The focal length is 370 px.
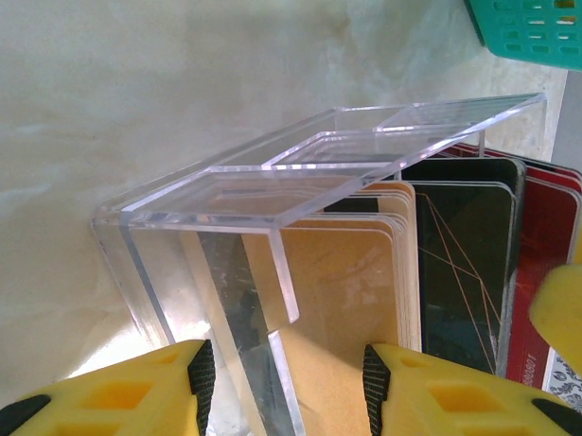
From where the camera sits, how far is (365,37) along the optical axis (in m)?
0.147

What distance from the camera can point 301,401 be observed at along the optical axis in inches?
4.10

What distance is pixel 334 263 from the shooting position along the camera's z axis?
0.081m

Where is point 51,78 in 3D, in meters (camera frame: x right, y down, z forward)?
(-0.050, -0.029, 0.077)

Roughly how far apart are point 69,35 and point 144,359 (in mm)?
70

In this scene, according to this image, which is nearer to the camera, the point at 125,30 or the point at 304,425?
the point at 125,30

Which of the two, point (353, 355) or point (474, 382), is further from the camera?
point (353, 355)

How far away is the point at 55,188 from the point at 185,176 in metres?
0.032

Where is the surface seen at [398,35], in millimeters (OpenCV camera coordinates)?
(47, -80, 163)

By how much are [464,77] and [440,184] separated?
15.2cm

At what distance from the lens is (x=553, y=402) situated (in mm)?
62

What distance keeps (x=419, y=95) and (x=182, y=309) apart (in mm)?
151

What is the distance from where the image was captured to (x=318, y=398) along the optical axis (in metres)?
0.101

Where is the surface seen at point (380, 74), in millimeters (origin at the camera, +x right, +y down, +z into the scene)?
(38, -61, 159)

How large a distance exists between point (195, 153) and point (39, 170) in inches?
1.50

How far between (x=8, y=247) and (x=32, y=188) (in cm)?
1.3

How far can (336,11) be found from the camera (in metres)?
0.133

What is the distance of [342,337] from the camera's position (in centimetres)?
8.9

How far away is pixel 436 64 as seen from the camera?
0.192 meters

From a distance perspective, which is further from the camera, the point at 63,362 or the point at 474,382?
the point at 63,362

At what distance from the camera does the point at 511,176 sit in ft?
0.332
